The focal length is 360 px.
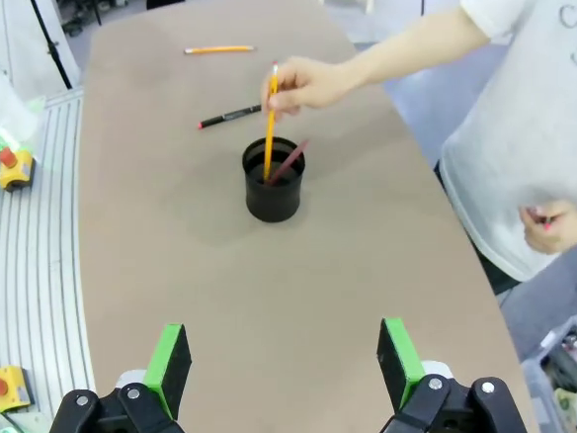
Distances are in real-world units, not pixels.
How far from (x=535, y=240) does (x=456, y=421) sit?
0.475 m

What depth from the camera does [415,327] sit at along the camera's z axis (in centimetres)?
46.6

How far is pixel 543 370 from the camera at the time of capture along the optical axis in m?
1.183

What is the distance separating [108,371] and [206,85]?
1.758ft

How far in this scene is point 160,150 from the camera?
58.6 centimetres

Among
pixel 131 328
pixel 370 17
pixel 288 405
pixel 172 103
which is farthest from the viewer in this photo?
pixel 370 17

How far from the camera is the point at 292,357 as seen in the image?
0.442 meters

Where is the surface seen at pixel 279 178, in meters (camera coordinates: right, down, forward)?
(-0.013, -0.052, 0.492)

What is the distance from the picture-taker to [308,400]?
1.366 feet

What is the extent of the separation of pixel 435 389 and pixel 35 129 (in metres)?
0.997

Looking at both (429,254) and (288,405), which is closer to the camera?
(288,405)

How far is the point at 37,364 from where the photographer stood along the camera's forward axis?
0.520m

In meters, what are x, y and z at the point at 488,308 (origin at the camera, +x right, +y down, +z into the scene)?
(0.308, 0.139, 0.481)

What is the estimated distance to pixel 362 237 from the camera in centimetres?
52.8

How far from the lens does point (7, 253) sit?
616 mm

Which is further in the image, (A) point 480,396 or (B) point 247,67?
(B) point 247,67

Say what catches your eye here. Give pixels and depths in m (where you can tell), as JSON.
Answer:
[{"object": "black mesh pen holder", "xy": [275, 194]}, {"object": "dark-red pen", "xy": [288, 160], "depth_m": 0.477}, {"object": "yellow-orange pencil", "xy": [271, 121]}]

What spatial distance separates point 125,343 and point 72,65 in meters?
1.928
